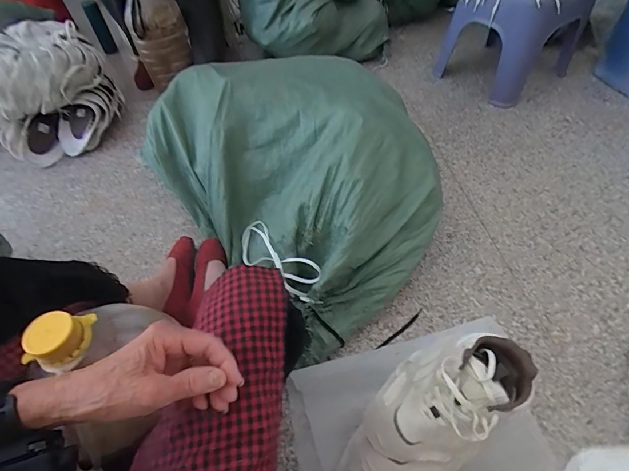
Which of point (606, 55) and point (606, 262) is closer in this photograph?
point (606, 262)

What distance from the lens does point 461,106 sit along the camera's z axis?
128.4cm

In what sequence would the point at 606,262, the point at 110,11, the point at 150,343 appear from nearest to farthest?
the point at 150,343 < the point at 606,262 < the point at 110,11

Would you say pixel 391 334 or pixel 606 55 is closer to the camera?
pixel 391 334

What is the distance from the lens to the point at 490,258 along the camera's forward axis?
0.888 metres

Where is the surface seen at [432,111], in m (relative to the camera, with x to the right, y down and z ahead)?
(0.424, -0.447, 1.275)

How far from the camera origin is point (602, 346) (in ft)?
2.422

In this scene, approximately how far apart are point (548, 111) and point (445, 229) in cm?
69.4

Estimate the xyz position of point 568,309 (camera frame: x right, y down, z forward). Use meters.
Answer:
(0.567, 0.166, 0.793)

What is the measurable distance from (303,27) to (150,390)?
4.316ft

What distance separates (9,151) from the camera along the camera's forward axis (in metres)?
1.100

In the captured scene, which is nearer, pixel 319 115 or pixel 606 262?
pixel 319 115

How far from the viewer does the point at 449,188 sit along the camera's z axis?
1.036 meters

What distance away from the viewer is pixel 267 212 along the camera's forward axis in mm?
845

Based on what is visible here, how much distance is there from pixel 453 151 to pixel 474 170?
9.9 cm

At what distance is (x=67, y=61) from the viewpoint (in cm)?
104.6

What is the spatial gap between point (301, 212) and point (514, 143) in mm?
835

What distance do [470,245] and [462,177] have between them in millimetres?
255

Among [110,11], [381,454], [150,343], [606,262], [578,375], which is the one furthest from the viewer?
[110,11]

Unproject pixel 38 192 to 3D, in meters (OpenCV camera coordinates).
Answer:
(-0.816, -0.126, 1.048)

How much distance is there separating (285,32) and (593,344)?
51.02 inches

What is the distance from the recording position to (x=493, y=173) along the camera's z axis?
3.528 ft

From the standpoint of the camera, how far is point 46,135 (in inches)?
44.06
